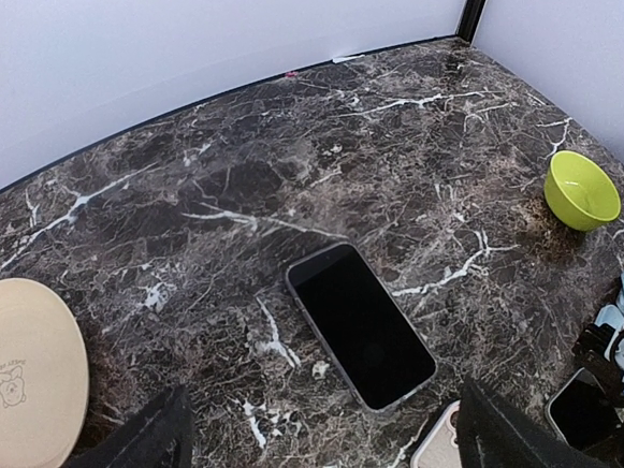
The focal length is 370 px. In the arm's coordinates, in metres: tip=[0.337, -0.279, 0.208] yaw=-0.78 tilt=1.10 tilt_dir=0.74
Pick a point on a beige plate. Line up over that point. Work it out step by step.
Beige plate: at (26, 366)
Where the gripper would land: (303, 442)
Error right in the image ~ -0.255 m
Error up in the image ~ 0.029 m
Image right, in the arm's axes = (cos(yaw), sin(yaw)) = (cos(-0.78), sin(-0.78)) = (0.711, -0.703)
Image up, in the arm's axes = (-sin(yaw), cos(yaw)) = (0.703, 0.711)
Move = error right * image right + error up * image up = -0.255 * (0.711, -0.703) + 0.029 * (0.703, 0.711) = (-0.161, 0.200) m
Goal = tip + move = (0.337, -0.279) + (-0.161, 0.200) = (0.176, -0.079) m
Length of the move = sqrt((-0.161)**2 + 0.200**2) = 0.257 m
Lined up before the move (within 0.02 m)? 0.257 >= 0.02, so no
